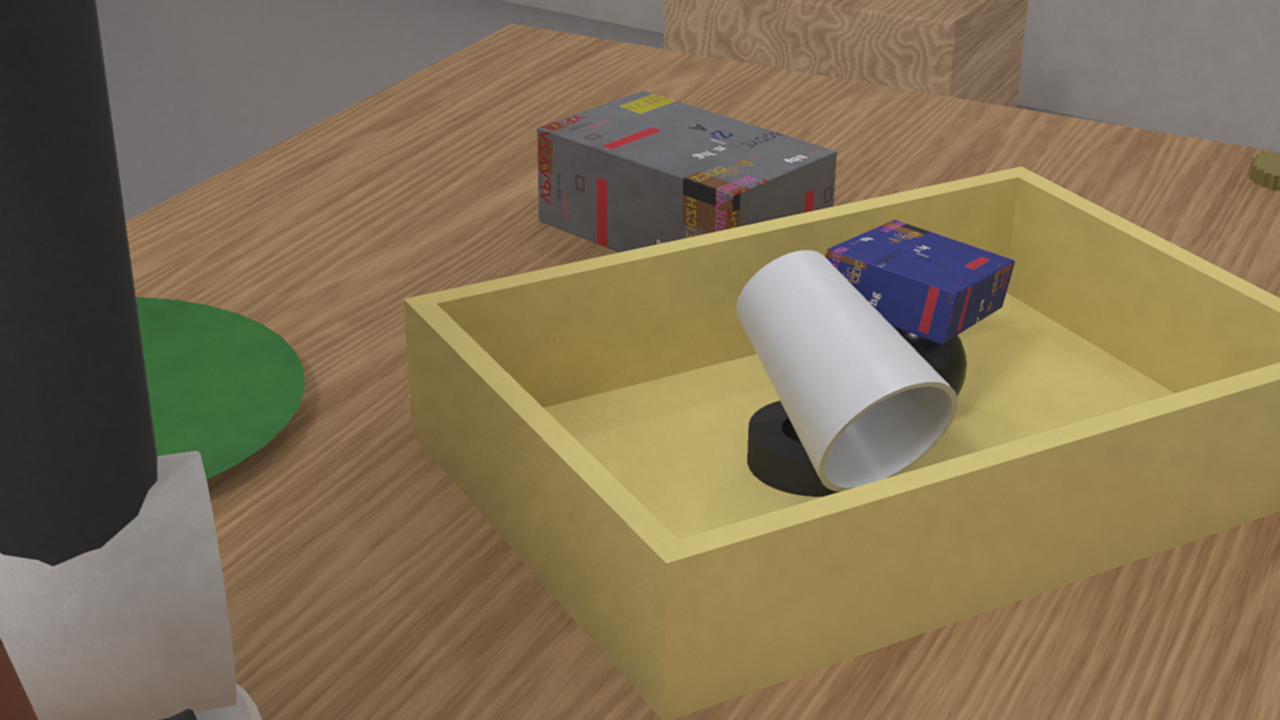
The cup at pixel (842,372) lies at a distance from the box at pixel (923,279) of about 9.1 centimeters.
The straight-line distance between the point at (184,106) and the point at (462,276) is 243.4 centimeters.
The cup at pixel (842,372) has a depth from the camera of 81.8 centimeters.
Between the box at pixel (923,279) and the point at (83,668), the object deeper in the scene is the box at pixel (923,279).
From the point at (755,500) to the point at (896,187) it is 41.7 centimeters.
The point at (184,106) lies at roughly 338.2 centimeters from the camera.
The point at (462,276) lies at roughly 109.7 centimeters from the camera.
